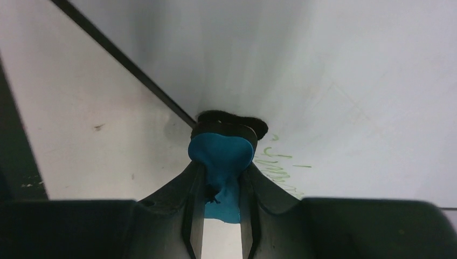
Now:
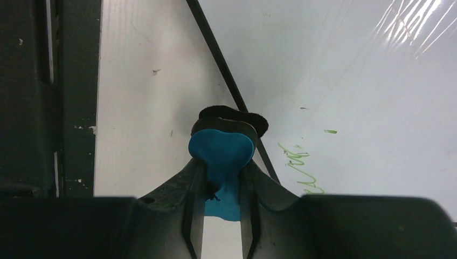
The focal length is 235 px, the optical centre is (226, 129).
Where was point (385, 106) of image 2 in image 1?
[348, 108]
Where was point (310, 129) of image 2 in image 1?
[276, 142]
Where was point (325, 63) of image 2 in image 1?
[286, 82]
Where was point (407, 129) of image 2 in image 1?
[369, 122]
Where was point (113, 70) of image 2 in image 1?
[49, 135]
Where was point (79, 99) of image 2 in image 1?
[18, 162]
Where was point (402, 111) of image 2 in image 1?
[365, 109]
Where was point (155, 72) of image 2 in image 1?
[98, 128]
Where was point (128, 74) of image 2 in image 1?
[67, 135]
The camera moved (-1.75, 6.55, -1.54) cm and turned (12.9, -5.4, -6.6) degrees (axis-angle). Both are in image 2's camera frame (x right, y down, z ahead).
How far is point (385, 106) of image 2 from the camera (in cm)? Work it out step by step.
In image 1: (348, 108)
Lens distortion: small
Corrected for the turn = (348, 108) rotated by (-12.9, 5.4, 6.6) degrees = (378, 178)
Parallax in y = 178 - 106 = 72 px
Pixels from centre = 178 - 129 = 49 px
Depth = (focal length * move down - pixels from centre * move ahead) / parallax = (235 * 6.55 - 49 * (-1.54)) / 72 = (1539.25 - (-75.46)) / 72 = 1614.71 / 72 = 22.4 cm
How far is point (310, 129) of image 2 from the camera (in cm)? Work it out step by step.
In image 1: (276, 142)
Lens distortion: small
Corrected for the turn = (276, 142) rotated by (-12.9, 5.4, 6.6) degrees = (297, 205)
Parallax in y = 205 - 129 = 76 px
Pixels from centre = 205 - 129 = 76 px
Depth = (focal length * move down - pixels from centre * move ahead) / parallax = (235 * 6.55 - 76 * (-1.54)) / 76 = (1539.25 - (-117.04)) / 76 = 1656.29 / 76 = 21.8 cm
